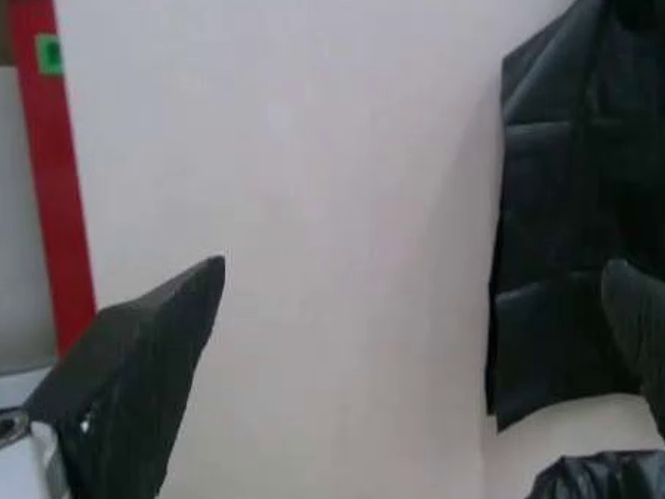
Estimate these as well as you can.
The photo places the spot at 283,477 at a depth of 62.1 cm.
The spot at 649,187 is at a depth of 45.2 cm.
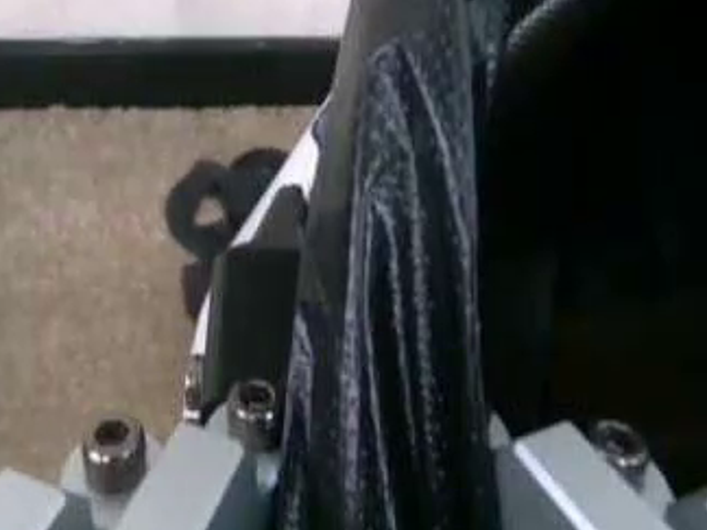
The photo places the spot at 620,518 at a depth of 7.8 cm.
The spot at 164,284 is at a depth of 48.5 cm.
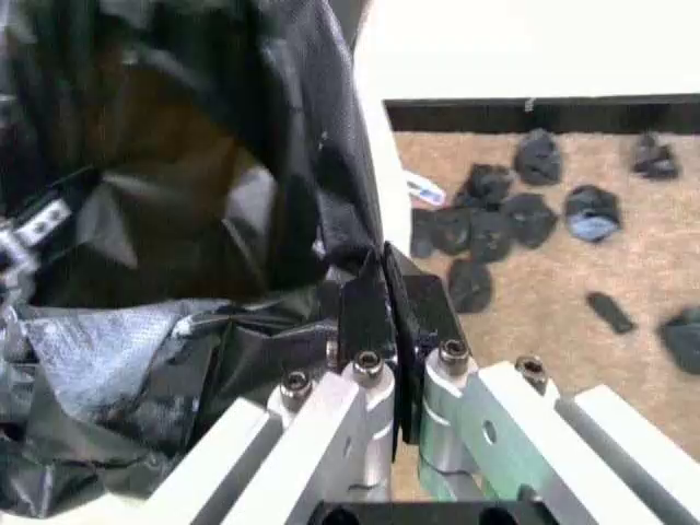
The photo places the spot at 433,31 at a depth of 47.0 cm.
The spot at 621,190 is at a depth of 47.6 cm.
